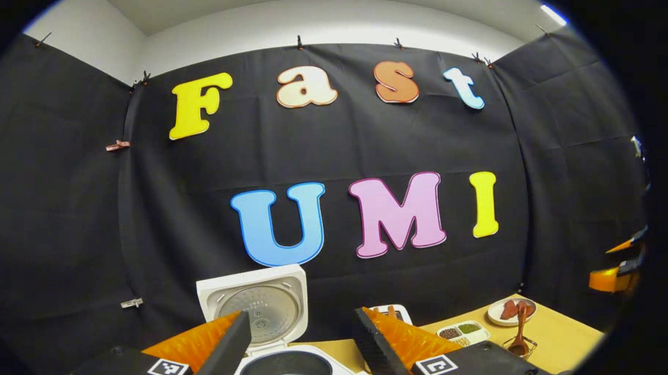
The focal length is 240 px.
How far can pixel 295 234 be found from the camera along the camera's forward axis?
78.6 cm

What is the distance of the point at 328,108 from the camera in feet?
2.864

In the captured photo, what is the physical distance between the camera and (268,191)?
80.0cm

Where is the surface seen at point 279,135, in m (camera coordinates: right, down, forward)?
(-0.199, -0.222, 0.837)

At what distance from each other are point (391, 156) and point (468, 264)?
586 mm

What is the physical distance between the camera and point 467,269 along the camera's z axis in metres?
0.802

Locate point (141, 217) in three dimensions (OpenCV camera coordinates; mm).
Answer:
(-781, 127, 713)

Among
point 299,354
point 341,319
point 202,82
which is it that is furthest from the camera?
point 202,82

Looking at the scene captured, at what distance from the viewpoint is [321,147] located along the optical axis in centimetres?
84.5

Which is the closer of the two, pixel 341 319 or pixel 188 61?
pixel 341 319

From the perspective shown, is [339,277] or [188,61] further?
[188,61]

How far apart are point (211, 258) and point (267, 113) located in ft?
2.203

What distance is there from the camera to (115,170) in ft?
2.218

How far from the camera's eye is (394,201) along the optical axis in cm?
82.1

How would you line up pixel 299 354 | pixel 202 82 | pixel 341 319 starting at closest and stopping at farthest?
1. pixel 299 354
2. pixel 341 319
3. pixel 202 82

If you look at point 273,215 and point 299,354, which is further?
point 273,215

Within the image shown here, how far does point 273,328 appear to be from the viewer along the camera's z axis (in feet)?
1.452

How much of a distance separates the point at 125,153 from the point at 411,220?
4.092 feet

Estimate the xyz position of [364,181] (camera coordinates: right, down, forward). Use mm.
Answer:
(107, -26, 824)

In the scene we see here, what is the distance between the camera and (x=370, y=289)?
0.769 metres

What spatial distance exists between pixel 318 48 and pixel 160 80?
80.0 centimetres

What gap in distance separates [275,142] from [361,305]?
0.757 meters

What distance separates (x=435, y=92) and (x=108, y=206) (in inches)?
58.46
